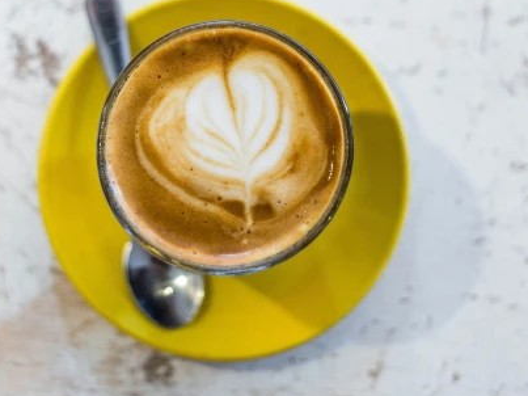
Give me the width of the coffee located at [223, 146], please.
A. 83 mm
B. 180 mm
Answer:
A. 83 mm
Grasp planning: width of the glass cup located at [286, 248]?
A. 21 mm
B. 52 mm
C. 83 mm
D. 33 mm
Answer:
C. 83 mm
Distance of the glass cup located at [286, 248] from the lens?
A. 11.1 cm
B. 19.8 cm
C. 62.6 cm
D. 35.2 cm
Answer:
D. 35.2 cm
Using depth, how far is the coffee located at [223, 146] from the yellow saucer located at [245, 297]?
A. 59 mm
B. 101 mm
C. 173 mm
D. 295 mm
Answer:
A. 59 mm
